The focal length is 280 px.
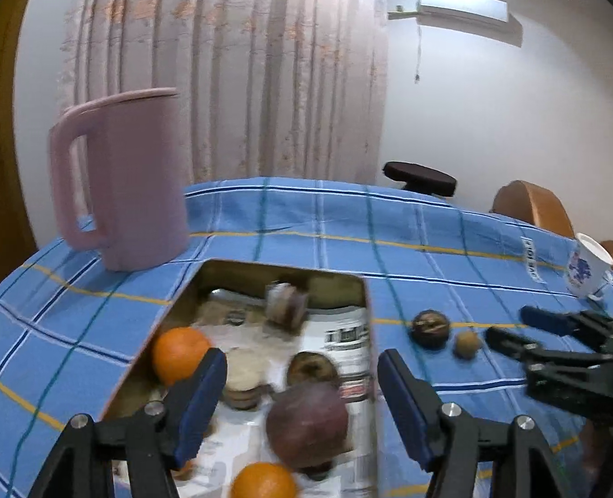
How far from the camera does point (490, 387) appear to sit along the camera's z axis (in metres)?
0.18

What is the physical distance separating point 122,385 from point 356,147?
2.27 metres

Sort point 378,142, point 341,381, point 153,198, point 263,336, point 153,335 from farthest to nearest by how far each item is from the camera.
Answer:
1. point 378,142
2. point 153,198
3. point 263,336
4. point 341,381
5. point 153,335

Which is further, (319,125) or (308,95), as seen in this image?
(319,125)

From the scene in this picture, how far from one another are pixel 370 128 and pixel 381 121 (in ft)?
0.70

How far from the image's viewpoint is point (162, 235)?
0.30 meters

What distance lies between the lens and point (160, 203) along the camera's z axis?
29.1cm

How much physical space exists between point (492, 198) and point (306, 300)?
2656 millimetres

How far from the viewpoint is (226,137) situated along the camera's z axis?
1.13 meters

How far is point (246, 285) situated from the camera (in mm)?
253

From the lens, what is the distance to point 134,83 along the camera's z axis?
2.138 feet

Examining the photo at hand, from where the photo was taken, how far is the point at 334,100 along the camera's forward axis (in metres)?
1.69

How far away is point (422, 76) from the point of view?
202.8 centimetres

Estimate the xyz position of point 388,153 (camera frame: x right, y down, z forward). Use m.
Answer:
(0.777, -0.926, 2.481)

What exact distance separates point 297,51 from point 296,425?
5.131ft

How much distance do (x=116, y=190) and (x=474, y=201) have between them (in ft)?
9.00

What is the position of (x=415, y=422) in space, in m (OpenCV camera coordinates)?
(0.034, 0.051, 0.068)

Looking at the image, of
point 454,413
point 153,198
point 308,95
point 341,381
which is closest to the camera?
point 454,413

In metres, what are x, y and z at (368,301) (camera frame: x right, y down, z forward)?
(0.047, 0.039, 0.203)

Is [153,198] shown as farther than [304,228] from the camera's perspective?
No

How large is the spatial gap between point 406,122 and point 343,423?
8.801 feet

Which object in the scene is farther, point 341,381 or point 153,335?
point 341,381

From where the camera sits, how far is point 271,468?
103 millimetres
